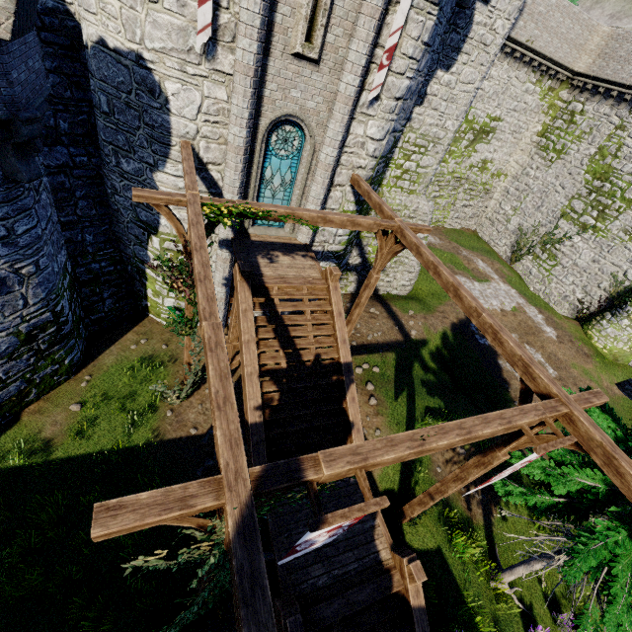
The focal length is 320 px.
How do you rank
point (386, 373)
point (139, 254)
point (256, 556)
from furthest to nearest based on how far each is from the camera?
point (386, 373), point (139, 254), point (256, 556)

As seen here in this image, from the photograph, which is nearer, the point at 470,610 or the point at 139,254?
the point at 470,610

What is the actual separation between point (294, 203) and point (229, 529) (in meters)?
10.7

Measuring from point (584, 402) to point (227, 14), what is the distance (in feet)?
37.4

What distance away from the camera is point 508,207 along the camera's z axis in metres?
29.1

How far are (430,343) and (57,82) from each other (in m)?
18.4

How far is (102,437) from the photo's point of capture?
10.1 metres

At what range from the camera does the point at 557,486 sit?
700cm

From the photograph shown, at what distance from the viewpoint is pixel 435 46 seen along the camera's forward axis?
35.9 ft

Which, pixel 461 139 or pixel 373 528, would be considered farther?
pixel 461 139

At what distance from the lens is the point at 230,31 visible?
784 cm

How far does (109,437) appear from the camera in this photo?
33.5 ft

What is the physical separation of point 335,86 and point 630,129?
24578 mm

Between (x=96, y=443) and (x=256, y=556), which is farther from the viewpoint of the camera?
(x=96, y=443)

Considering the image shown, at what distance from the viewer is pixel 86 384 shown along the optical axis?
36.7 feet

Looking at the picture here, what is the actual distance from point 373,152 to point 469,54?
6914 mm

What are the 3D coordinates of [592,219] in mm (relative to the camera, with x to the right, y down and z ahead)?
(20444, -7132, 23406)

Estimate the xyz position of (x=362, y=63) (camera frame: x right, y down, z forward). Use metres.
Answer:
(1.29, -6.96, 8.71)

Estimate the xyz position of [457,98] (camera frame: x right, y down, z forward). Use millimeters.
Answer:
(6415, -9857, 14305)

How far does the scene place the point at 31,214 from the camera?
303 inches

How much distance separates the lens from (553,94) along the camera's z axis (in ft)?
81.7

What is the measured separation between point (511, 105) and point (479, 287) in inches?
574

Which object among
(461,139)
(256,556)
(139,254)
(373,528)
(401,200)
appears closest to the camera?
(256,556)
